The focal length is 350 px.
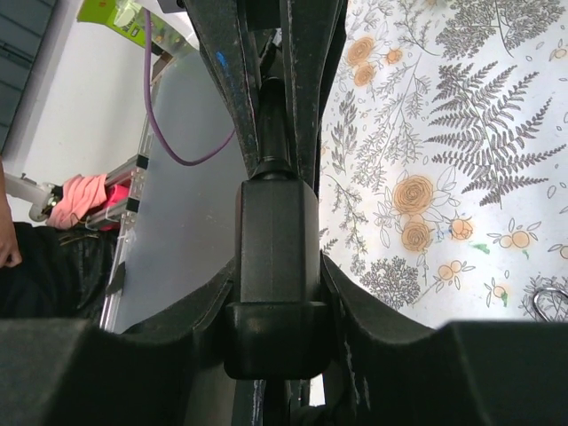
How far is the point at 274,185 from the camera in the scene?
0.302 ft

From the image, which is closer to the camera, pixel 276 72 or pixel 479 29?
pixel 479 29

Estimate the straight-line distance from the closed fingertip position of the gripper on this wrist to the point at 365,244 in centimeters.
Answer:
22.1

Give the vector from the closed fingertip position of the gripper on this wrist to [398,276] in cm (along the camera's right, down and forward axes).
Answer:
(10.7, 3.6, 17.0)

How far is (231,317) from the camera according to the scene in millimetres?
85

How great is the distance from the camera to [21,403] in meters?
0.03

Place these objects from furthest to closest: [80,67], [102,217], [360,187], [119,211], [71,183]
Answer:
[80,67] → [71,183] → [102,217] → [119,211] → [360,187]

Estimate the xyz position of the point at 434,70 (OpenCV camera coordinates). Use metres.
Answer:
(0.154, -0.150, 0.354)

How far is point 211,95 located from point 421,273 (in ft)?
1.81

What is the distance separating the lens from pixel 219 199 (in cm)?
56.3

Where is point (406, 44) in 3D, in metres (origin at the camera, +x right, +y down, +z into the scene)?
(0.138, -0.193, 0.388)

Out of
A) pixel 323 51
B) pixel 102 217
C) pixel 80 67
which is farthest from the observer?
pixel 80 67

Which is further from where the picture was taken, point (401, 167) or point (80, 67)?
point (80, 67)

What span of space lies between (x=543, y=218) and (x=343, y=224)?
178 millimetres

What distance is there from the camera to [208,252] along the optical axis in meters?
0.55

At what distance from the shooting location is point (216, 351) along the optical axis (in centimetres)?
8.7

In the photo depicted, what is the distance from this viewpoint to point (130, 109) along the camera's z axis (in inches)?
87.57

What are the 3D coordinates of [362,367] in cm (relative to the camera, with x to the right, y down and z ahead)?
(1.4, 2.8, 6.3)

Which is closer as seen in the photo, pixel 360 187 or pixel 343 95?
pixel 360 187

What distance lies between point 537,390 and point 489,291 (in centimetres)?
27.5

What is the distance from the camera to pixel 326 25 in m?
0.09

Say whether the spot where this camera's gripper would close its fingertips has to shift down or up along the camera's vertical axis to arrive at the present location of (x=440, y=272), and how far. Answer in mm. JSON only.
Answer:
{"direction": "down", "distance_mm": 28}

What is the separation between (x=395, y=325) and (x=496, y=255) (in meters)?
0.24

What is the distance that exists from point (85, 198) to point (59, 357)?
40.94 inches

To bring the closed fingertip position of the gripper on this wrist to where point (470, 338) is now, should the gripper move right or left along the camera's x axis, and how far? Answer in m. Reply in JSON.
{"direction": "right", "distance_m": 0.020}

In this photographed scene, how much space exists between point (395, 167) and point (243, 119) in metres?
0.28

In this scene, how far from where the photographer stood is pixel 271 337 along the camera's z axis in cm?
8.0
